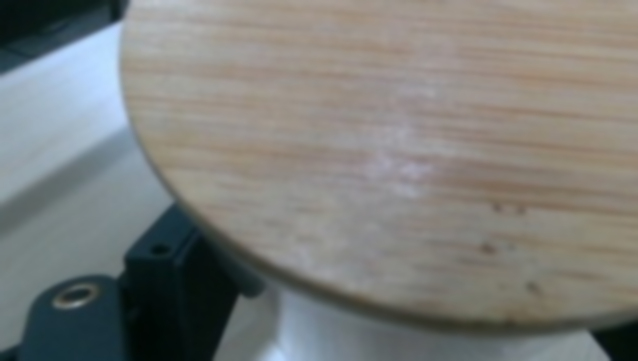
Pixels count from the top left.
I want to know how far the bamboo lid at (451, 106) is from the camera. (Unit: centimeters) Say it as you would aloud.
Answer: Five centimetres
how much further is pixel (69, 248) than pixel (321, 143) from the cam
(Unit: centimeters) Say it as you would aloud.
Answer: Twenty-five centimetres
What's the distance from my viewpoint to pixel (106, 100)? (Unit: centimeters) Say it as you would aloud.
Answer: Thirty-nine centimetres
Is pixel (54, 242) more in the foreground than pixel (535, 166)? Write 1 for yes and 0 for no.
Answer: 0
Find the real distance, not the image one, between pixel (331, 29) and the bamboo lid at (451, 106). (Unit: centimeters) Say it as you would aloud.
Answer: Two centimetres
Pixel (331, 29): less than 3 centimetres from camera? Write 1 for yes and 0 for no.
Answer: 0
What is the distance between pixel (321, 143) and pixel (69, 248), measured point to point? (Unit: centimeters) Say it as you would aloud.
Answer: Thirty centimetres
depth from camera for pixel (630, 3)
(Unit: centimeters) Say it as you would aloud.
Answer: Six centimetres
